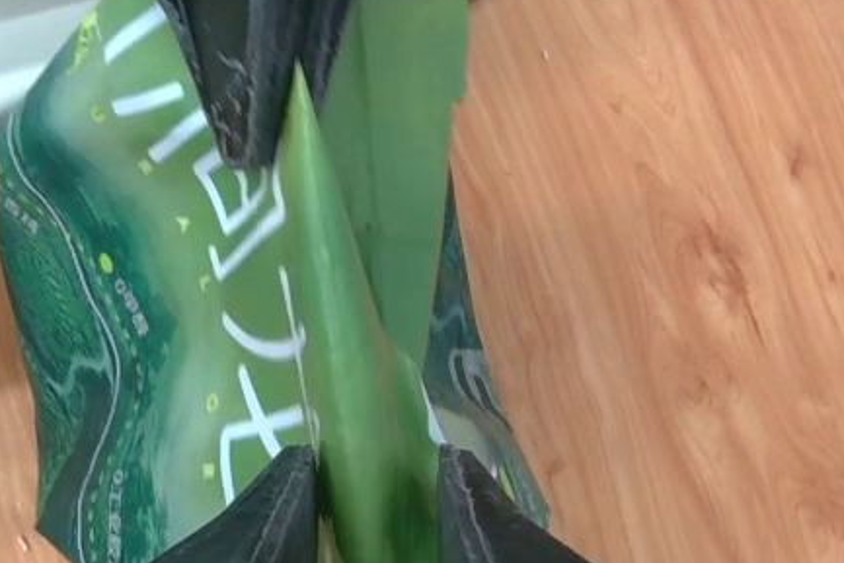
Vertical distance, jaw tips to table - 0.177 m
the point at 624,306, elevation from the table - 0.000 m
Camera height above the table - 0.326 m
